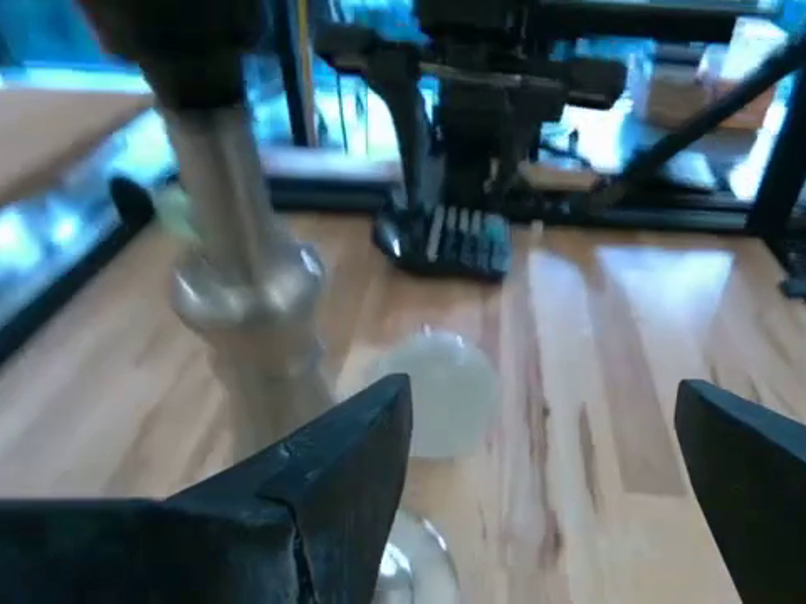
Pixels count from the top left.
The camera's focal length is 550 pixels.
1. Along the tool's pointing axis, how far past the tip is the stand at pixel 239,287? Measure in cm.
2.9 centimetres.
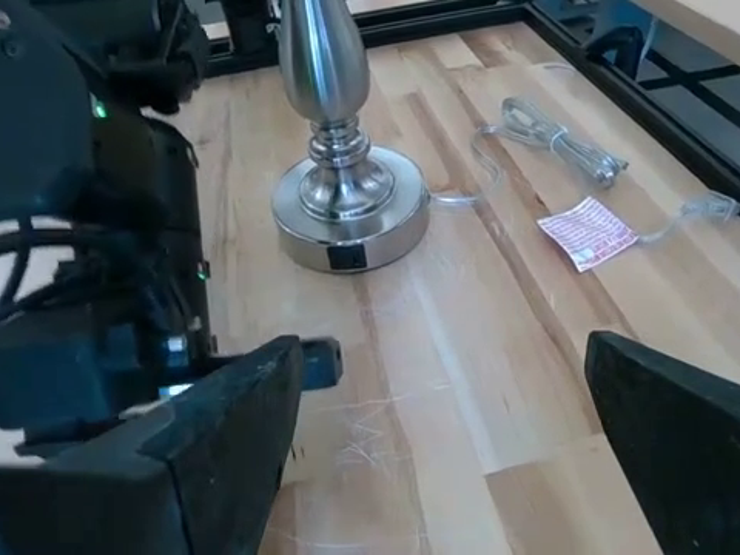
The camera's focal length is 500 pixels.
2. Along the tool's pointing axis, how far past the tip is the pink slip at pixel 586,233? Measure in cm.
27.9 centimetres.
